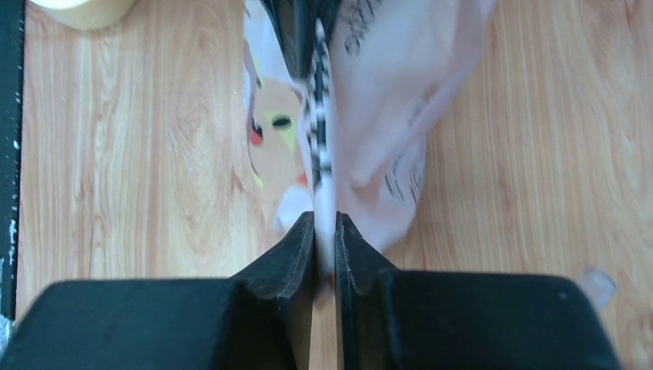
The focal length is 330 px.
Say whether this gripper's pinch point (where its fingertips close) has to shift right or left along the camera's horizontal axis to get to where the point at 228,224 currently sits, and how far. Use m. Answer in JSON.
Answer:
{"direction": "left", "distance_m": 0.079}

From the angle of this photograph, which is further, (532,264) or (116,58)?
(116,58)

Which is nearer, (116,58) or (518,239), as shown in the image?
(518,239)

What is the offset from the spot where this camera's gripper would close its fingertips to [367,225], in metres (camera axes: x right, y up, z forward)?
(0.028, -0.003, 0.014)

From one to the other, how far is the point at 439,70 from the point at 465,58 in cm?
1.3

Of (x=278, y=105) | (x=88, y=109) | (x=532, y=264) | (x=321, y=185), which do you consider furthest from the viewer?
(x=88, y=109)

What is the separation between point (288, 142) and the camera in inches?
7.31

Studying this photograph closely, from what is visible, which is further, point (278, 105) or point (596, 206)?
point (596, 206)

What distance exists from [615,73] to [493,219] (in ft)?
0.568

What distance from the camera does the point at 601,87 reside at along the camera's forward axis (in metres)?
0.294

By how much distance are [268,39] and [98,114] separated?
0.782ft

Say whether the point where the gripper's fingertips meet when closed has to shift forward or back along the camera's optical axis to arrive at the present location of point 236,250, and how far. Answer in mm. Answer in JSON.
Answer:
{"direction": "forward", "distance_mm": 144}

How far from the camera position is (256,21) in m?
0.161

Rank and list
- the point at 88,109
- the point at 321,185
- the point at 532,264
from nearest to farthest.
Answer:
the point at 321,185, the point at 532,264, the point at 88,109

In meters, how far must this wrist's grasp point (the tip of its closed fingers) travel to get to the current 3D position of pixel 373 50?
0.084

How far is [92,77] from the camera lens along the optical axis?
31.0 centimetres

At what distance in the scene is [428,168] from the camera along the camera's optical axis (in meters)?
0.293

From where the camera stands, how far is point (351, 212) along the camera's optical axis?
149mm

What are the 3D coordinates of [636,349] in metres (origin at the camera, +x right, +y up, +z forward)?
(0.262, -0.139, 0.276)

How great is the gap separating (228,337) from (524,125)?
1.075 ft

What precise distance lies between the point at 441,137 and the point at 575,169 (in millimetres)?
121

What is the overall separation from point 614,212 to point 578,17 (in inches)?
7.04

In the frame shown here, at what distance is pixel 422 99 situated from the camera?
0.535ft

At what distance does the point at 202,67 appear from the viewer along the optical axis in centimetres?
30.8

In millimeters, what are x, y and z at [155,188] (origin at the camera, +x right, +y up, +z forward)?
(-153, -5, 300)

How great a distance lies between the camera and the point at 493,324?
0.103ft

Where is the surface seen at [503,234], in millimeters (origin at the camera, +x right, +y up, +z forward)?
(157, -45, 287)
